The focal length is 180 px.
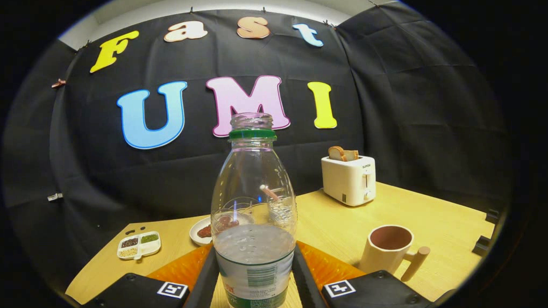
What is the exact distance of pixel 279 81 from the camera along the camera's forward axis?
805mm

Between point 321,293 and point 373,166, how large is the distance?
553 millimetres

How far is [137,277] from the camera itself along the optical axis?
0.049m

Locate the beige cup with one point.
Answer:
[390, 249]

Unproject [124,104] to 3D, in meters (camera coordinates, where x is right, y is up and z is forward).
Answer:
(-0.614, 0.269, 0.514)

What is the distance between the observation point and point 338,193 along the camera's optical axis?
0.583 m

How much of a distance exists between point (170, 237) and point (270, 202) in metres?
0.520

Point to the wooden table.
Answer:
(426, 213)

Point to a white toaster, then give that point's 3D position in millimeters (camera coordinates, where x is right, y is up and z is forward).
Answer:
(349, 179), at (241, -88, 516)

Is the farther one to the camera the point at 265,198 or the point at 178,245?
the point at 178,245

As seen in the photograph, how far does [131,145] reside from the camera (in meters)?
0.532

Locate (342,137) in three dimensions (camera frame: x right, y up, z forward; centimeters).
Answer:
(40.4, 11.5, 98.0)

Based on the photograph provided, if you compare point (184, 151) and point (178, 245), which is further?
point (184, 151)

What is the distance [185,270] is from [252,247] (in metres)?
0.050

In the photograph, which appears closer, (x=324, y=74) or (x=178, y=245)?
(x=178, y=245)

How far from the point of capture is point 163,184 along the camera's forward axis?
1.931 ft

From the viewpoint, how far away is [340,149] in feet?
1.887

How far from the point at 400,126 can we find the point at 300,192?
79.6 cm

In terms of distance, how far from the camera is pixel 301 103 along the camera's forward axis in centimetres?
85.6

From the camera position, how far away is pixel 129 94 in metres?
0.523

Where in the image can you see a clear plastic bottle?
[254, 223]
